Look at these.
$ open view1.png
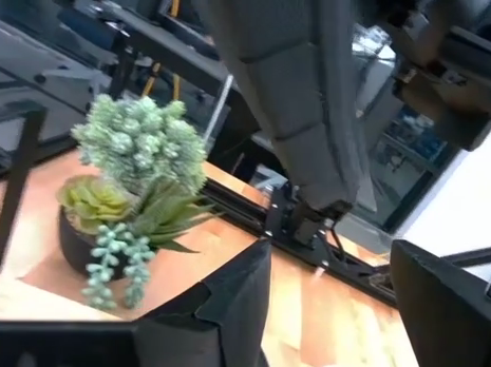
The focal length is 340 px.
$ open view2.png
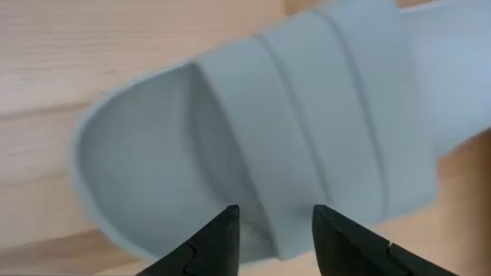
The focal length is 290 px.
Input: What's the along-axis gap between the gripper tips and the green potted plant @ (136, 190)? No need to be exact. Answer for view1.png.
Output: 24 cm.
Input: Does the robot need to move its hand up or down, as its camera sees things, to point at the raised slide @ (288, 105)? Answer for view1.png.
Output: Up.
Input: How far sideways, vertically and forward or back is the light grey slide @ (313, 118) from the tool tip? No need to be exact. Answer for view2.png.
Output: Right 2 cm, up 4 cm and forward 1 cm.
